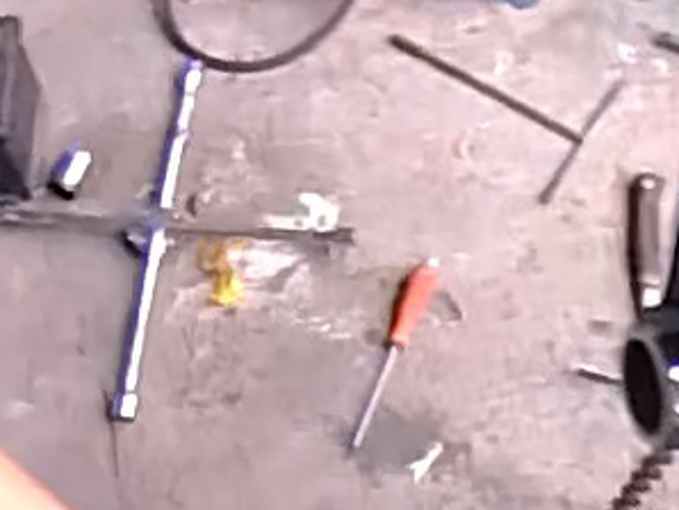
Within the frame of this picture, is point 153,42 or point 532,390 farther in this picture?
point 153,42

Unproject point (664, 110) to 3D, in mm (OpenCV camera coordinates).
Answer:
(453, -201, 1909)

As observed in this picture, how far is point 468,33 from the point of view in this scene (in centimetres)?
196.9

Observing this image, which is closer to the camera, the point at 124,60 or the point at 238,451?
the point at 238,451

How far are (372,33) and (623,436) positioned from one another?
708 mm

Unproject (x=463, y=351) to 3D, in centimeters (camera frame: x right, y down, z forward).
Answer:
(16.0, 12.7, 171.3)

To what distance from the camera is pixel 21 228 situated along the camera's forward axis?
1.736 metres

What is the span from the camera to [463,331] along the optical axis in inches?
67.84

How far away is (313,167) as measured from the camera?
182.8 centimetres

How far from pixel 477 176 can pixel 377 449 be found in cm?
43.6

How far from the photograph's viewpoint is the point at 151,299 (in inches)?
66.19

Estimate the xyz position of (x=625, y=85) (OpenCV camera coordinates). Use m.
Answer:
(0.408, -0.242, 1.951)

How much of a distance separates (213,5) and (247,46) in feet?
0.282

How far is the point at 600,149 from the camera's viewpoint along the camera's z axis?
1878mm

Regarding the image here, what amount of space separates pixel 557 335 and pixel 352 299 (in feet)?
0.878

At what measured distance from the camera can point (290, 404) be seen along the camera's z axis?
5.390ft

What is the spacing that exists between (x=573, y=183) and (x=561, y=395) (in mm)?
330

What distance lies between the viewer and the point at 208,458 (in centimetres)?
159.2

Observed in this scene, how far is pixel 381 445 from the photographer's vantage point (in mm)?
1633

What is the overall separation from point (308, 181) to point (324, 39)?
0.872 feet

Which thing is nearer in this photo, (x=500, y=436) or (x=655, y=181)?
(x=500, y=436)
